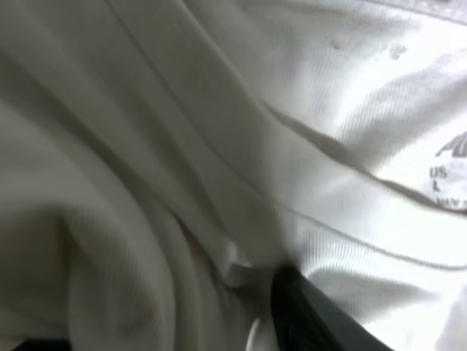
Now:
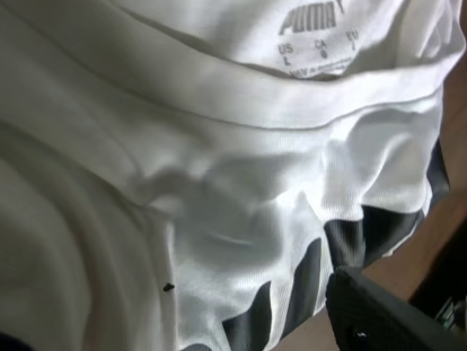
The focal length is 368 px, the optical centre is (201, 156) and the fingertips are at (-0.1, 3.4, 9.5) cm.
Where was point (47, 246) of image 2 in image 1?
[159, 311]
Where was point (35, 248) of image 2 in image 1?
[150, 310]
